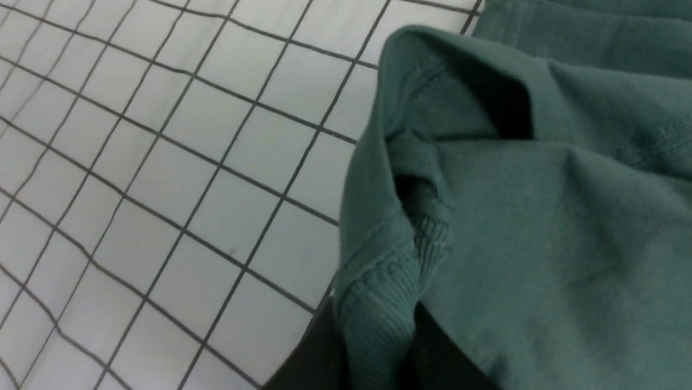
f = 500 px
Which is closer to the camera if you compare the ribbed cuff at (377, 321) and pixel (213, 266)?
the ribbed cuff at (377, 321)
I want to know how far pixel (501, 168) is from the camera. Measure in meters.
0.191m
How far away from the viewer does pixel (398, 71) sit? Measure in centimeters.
17.5cm
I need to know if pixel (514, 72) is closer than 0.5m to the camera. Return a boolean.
true
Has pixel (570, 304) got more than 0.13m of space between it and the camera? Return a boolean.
true
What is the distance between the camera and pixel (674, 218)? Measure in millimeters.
176mm
